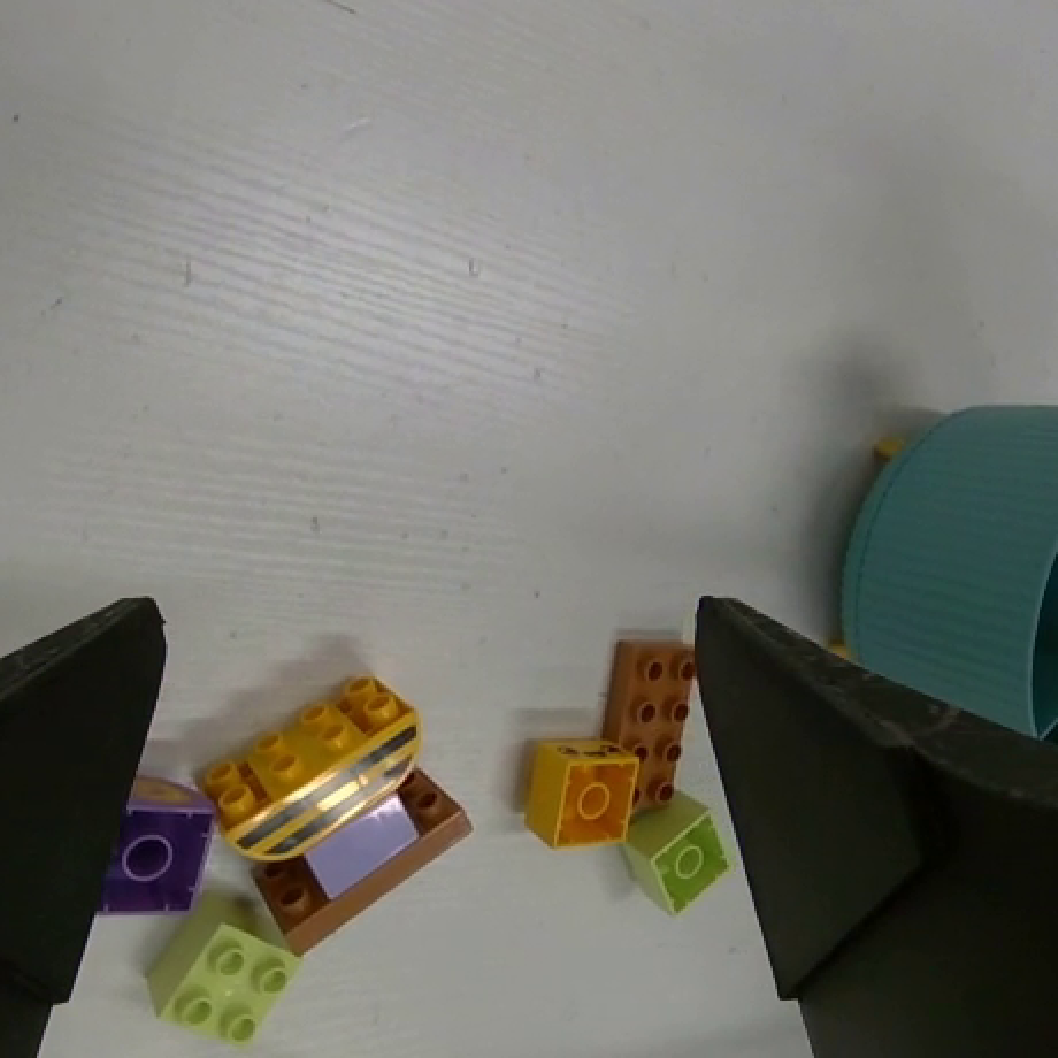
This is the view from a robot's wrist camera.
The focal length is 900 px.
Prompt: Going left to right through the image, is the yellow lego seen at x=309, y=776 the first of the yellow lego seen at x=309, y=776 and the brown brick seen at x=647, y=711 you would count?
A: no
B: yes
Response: B

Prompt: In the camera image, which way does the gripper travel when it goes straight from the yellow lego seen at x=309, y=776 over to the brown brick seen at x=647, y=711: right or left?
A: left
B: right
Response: B

